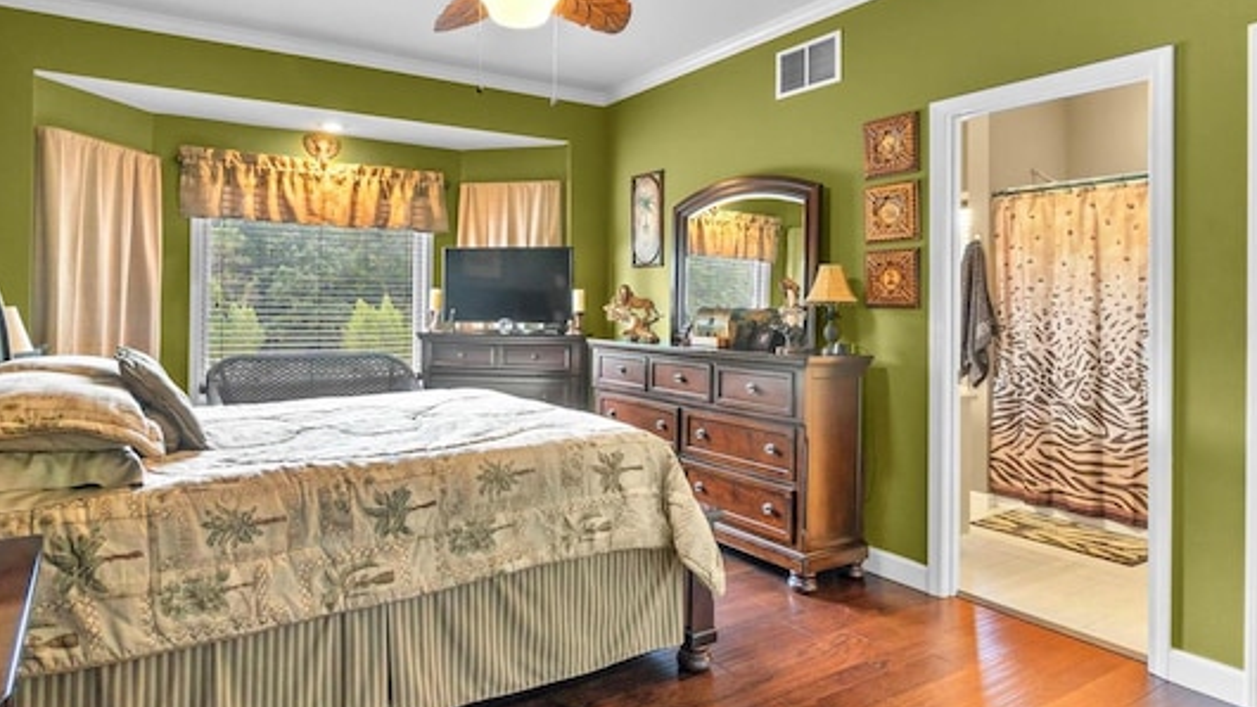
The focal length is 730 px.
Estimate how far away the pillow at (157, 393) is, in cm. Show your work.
Opposite edges: (121, 347), (203, 450)
Physical span ≈ 41.3 cm
Span in the image = √((203 − 121)² + (450 − 347)²) = 132 px
Distance = focal length × physical span ÷ span in the image = 730 × 41.3 ÷ 132 = 228.4 cm
